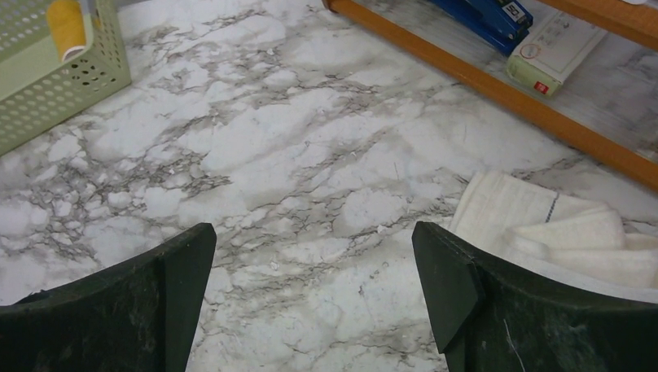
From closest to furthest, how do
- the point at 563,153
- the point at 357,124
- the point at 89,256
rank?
the point at 563,153
the point at 357,124
the point at 89,256

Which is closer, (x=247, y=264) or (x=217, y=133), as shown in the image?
(x=247, y=264)

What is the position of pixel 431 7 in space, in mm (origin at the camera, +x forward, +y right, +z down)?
(428, 125, -218)

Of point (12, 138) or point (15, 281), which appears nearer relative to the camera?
point (15, 281)

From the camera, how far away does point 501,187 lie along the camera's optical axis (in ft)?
1.132

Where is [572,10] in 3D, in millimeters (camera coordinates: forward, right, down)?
(227, 159, -115)

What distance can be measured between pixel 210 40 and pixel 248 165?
21.5cm

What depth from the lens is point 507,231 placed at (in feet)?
1.090

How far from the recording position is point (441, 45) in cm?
41.0

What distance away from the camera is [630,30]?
21.0cm

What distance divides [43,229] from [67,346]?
54.5 centimetres

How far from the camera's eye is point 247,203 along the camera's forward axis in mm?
416

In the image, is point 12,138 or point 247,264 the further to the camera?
point 12,138

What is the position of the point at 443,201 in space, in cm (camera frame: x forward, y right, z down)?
(36.1, 11.7, 1.6)

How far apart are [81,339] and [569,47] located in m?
0.403

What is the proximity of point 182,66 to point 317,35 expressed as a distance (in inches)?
7.95

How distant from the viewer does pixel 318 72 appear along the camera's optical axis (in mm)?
445

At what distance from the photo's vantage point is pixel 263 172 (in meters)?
0.423

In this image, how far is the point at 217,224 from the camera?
418 mm

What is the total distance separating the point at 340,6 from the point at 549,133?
283 millimetres

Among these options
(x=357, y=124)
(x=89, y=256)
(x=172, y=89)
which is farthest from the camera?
(x=172, y=89)

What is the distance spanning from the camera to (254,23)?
0.496 m
